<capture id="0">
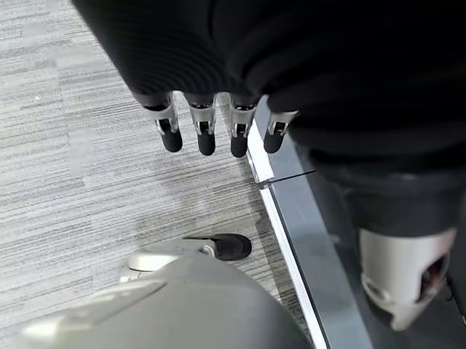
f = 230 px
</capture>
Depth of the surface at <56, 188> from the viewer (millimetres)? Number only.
590
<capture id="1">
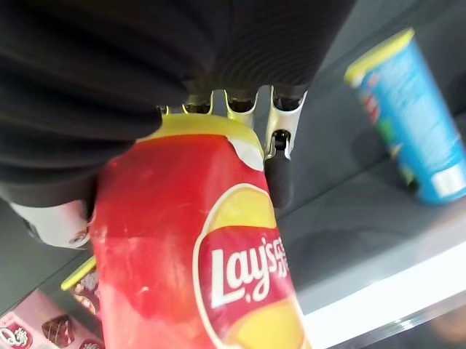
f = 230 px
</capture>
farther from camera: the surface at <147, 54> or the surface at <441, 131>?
surface at <441, 131>
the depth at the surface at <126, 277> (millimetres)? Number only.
65
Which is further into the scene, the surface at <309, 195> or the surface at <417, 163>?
surface at <309, 195>
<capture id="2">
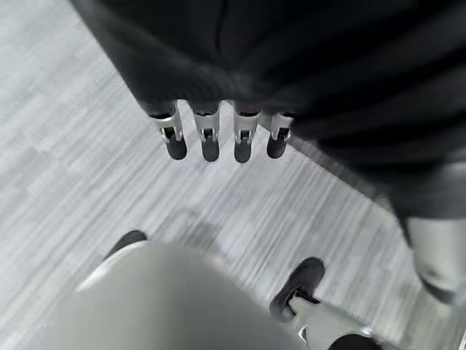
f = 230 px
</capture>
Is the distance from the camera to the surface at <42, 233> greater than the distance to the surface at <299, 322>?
Yep
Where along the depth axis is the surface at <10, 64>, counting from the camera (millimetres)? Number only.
616
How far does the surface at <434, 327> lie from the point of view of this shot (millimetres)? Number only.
662
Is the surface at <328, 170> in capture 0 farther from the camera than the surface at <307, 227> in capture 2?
Nope
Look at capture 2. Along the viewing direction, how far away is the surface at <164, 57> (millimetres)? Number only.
78
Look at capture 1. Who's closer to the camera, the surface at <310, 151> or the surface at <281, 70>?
surface at <281, 70>
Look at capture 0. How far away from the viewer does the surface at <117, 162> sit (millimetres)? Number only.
624
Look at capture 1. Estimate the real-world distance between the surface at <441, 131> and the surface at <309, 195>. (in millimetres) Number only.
251
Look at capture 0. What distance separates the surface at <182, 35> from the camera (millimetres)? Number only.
61
